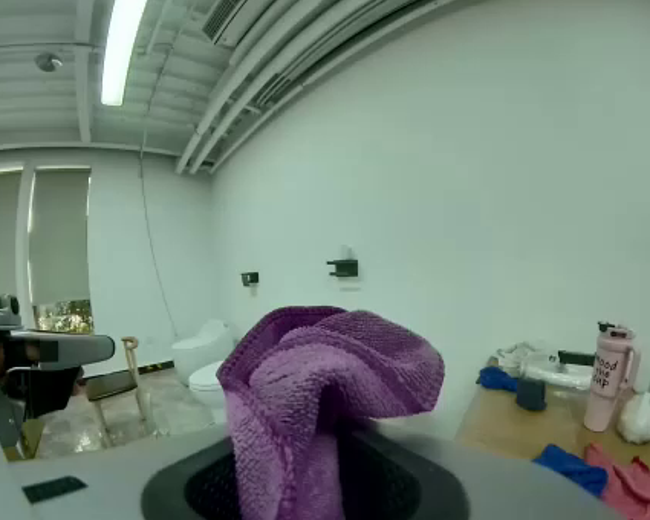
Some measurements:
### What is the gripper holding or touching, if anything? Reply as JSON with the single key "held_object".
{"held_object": "purple cloth"}

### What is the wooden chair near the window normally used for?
It is normally used for sitting on.

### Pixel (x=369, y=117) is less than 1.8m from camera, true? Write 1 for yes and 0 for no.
1

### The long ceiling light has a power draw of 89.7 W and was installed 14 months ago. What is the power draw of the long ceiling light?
89.7 W

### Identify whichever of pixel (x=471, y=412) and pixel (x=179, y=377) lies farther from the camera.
pixel (x=179, y=377)

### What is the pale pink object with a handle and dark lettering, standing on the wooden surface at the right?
A tumbler or drink bottle

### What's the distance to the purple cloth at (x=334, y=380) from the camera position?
about 0.08m

